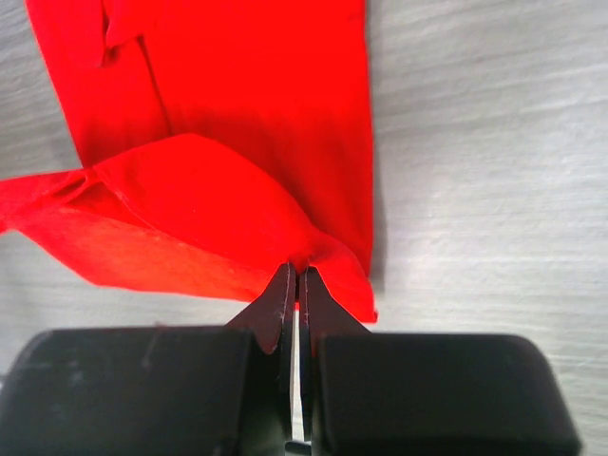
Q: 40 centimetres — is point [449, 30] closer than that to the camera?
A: yes
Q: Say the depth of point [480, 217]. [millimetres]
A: 213 millimetres
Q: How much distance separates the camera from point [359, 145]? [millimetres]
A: 216 millimetres
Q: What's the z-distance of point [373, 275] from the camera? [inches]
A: 10.0 inches
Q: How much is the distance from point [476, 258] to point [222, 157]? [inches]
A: 6.4 inches
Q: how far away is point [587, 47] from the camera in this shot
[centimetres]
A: 16.7 centimetres
